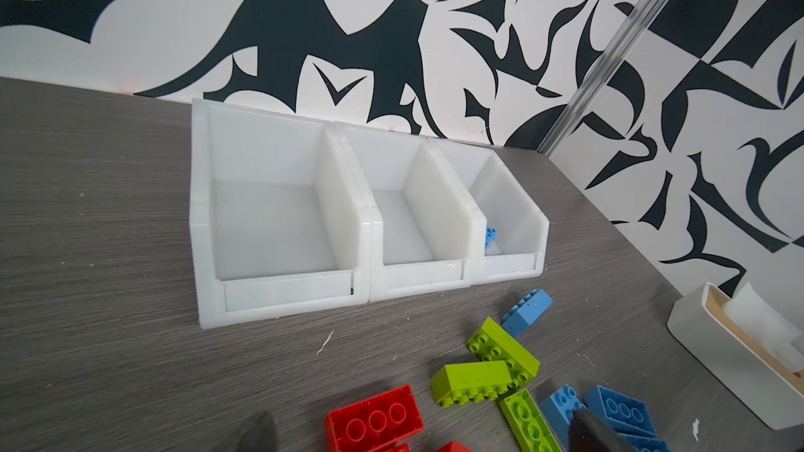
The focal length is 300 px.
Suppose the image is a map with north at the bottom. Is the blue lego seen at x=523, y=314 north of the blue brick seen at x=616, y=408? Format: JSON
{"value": "no"}

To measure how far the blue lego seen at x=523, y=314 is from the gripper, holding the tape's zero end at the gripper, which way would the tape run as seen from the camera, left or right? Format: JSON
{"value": "right"}

